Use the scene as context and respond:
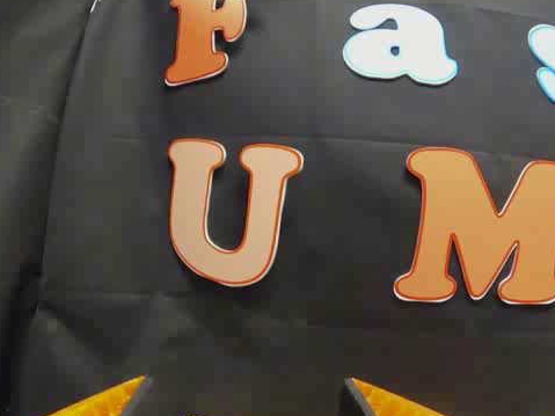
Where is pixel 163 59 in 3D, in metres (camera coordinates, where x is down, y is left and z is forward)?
(-0.458, 0.297, 0.894)

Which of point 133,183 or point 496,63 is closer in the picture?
point 496,63

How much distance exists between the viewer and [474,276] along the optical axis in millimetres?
652

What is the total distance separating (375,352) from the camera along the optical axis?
71.8 cm

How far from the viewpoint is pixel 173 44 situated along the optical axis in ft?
2.914

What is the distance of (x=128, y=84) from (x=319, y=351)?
0.911 meters

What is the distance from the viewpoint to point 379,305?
2.349 feet

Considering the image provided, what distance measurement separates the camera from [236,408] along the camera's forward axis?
79.0cm

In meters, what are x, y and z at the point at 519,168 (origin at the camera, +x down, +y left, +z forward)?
(-0.096, -0.497, 0.640)

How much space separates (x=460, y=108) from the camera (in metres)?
0.678

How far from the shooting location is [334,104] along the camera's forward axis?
744 mm

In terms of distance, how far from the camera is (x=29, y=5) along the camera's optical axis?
0.699m

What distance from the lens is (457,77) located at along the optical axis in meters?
0.679

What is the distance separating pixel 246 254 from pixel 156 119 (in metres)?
0.451

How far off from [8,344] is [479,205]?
118.9 cm

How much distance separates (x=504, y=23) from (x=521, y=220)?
51.8 cm

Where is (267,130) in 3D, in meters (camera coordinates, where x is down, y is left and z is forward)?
(-0.192, 0.021, 0.790)

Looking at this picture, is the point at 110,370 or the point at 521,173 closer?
the point at 521,173

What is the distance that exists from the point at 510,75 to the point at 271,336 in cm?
84.9

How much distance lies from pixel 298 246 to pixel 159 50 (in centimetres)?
70.0

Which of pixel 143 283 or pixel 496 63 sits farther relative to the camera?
pixel 143 283
